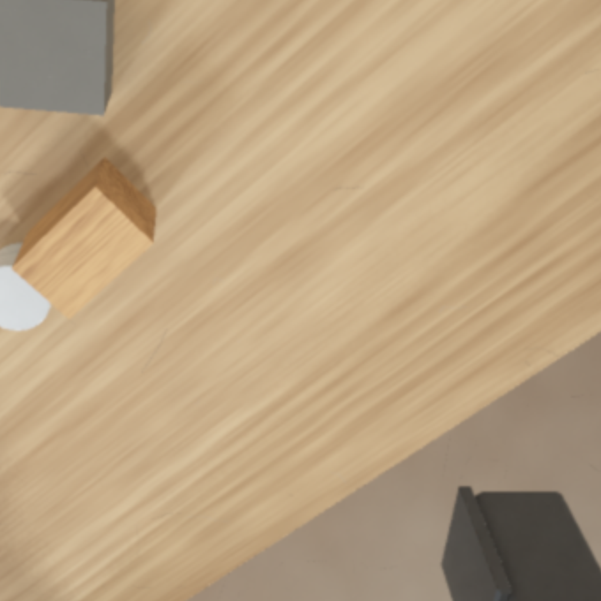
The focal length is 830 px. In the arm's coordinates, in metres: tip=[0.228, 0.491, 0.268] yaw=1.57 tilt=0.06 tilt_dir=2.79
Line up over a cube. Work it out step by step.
Cube: pixel (53, 46)
Spot straight below the gripper: (195, 123)
Gap right in the picture ≈ -0.048 m
Gap up in the picture ≈ 0.036 m
Picture right, in the arm's axes = (cos(yaw), sin(yaw)) = (cos(1.57), sin(1.57)) = (0.001, 1.000)
Picture up, in the arm's axes = (-sin(yaw), cos(yaw)) = (-1.000, 0.001)
Move = gap right × picture right + gap up × picture up = -0.048 × (0.001, 1.000) + 0.036 × (-1.000, 0.001) = (-0.036, -0.048) m
Target = tip + move = (0.228, 0.491) + (-0.036, -0.048) = (0.192, 0.443) m
Length of the move = √((-0.036)² + (-0.048)²) = 0.060 m
Lined up already (within 0.02 m)? 0.060 ≥ 0.02, so no
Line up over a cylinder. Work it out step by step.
Cylinder: pixel (9, 294)
Spot straight below the gripper: (195, 123)
Gap right in the picture ≈ -0.078 m
Gap up in the picture ≈ -0.063 m
Picture right, in the arm's axes = (cos(yaw), sin(yaw)) = (cos(1.57), sin(1.57)) = (0.001, 1.000)
Picture up, in the arm's axes = (-sin(yaw), cos(yaw)) = (-1.000, 0.001)
Move = gap right × picture right + gap up × picture up = -0.078 × (0.001, 1.000) + (-0.063) × (-1.000, 0.001) = (0.063, -0.078) m
Target = tip + move = (0.228, 0.491) + (0.063, -0.078) = (0.291, 0.413) m
Length of the move = √(0.063² + (-0.078)²) = 0.100 m
Lined up already (within 0.02 m)? 0.100 ≥ 0.02, so no
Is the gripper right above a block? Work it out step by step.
Block: pixel (87, 239)
Spot straight below the gripper: (195, 123)
Gap right in the picture ≈ -0.042 m
Gap up in the picture ≈ -0.033 m
Picture right, in the arm's axes = (cos(yaw), sin(yaw)) = (cos(1.57), sin(1.57)) = (0.001, 1.000)
Picture up, in the arm's axes = (-sin(yaw), cos(yaw)) = (-1.000, 0.001)
Move = gap right × picture right + gap up × picture up = -0.042 × (0.001, 1.000) + (-0.033) × (-1.000, 0.001) = (0.033, -0.042) m
Target = tip + move = (0.228, 0.491) + (0.033, -0.042) = (0.261, 0.449) m
Length of the move = √(0.033² + (-0.042)²) = 0.053 m
Lined up (within 0.02 m)? 0.053 ≥ 0.02, so no
